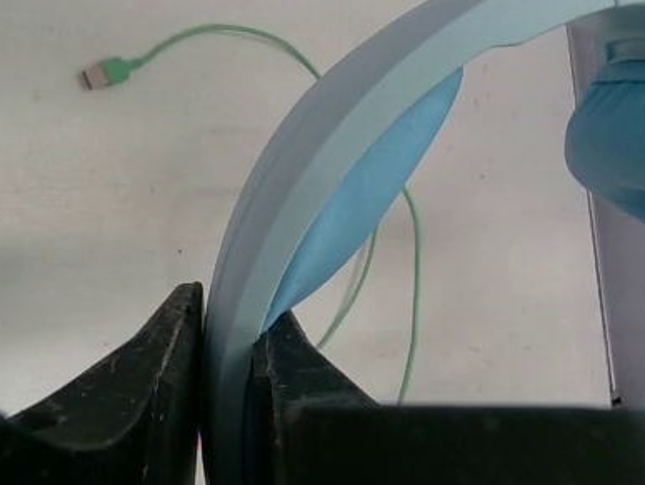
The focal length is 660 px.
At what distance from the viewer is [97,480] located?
1.93 inches

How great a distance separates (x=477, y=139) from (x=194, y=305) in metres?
0.546

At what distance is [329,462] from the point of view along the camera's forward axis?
0.036 meters

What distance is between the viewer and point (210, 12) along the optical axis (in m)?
0.445

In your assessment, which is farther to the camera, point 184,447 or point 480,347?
point 480,347

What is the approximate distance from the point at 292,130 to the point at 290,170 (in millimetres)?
11

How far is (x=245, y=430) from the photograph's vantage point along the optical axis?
0.114 meters

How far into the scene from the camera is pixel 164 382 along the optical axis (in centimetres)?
9.0

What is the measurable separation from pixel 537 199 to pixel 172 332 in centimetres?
63.9

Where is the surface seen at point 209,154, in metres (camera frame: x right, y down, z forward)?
(-0.077, -0.060, 0.437)

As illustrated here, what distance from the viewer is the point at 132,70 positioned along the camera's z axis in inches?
15.86

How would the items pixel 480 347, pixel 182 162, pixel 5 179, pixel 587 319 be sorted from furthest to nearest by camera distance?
pixel 587 319
pixel 480 347
pixel 182 162
pixel 5 179

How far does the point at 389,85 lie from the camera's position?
109 mm

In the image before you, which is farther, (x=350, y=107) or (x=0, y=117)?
(x=0, y=117)

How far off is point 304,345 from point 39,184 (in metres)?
0.301

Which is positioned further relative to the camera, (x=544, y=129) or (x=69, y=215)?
(x=544, y=129)

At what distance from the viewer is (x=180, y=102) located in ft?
1.395

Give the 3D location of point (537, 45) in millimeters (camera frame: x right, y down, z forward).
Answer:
(228, -211, 719)

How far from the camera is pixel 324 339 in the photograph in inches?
19.42

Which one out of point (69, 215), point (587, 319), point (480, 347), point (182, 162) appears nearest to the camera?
point (69, 215)

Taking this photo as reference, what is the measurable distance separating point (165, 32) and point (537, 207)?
1.434ft

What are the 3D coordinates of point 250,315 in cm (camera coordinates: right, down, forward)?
(-1.2, 1.2, 11.1)

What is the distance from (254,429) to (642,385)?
811mm
